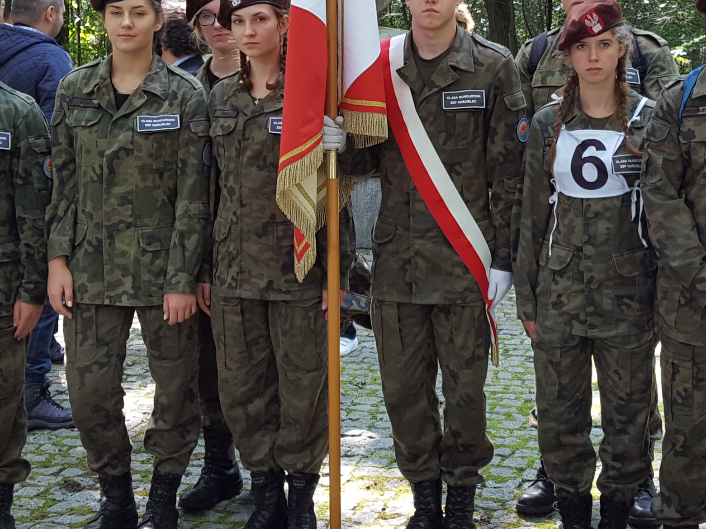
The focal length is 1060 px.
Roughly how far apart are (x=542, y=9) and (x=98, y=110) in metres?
19.3

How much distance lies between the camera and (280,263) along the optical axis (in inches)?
169

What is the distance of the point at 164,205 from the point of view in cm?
448

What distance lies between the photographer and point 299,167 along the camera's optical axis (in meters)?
4.02

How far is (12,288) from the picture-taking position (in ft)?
14.8

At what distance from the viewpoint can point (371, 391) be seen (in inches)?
258

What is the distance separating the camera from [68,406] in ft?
20.8

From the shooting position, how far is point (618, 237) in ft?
12.7

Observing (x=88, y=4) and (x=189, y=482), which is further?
(x=88, y=4)

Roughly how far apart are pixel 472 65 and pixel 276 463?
182cm

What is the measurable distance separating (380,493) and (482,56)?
6.84ft

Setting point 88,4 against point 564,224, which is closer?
point 564,224

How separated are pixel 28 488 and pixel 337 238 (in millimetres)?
2162

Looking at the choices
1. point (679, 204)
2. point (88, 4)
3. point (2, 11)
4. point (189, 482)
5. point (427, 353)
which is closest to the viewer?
point (679, 204)

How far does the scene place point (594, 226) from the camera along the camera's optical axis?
3.91 meters

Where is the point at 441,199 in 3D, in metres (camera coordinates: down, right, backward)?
(-0.26, 0.35, -4.14)

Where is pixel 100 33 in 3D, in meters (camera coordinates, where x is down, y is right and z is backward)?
(-3.16, -3.43, -14.61)

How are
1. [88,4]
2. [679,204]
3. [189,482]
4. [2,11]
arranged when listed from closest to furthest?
1. [679,204]
2. [189,482]
3. [2,11]
4. [88,4]

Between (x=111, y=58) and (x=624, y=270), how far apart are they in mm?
2301

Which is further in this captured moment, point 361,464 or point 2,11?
point 2,11

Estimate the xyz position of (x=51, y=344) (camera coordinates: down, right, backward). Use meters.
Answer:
(0.49, -1.87, -6.90)

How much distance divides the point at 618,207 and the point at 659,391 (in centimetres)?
275

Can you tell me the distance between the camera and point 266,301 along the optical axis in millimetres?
4355
